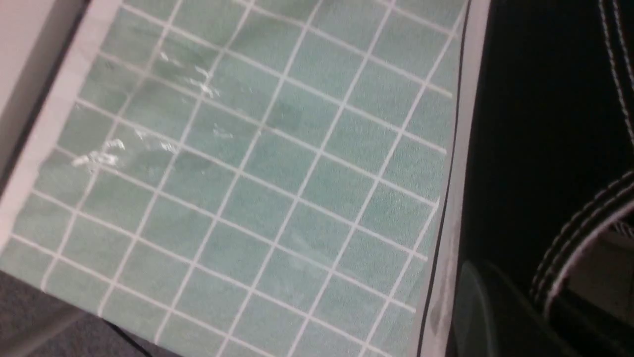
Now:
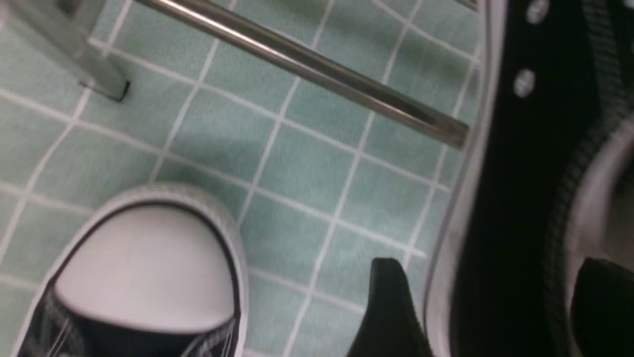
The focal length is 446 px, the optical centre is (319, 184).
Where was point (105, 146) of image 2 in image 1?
out of view
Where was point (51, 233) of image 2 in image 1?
out of view
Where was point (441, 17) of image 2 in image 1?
out of view
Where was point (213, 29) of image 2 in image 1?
out of view
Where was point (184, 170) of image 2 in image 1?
out of view
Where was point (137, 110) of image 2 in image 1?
out of view
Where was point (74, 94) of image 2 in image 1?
out of view
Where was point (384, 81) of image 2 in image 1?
out of view
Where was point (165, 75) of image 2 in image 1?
out of view
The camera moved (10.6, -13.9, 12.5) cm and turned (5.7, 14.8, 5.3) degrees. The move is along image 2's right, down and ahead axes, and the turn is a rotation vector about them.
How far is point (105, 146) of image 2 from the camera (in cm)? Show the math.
Match in image 1: out of view, so can't triangulate
Estimated depth ~ 21.8 cm
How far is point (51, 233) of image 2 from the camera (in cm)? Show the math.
Match in image 1: out of view, so can't triangulate
Estimated depth ~ 21.0 cm
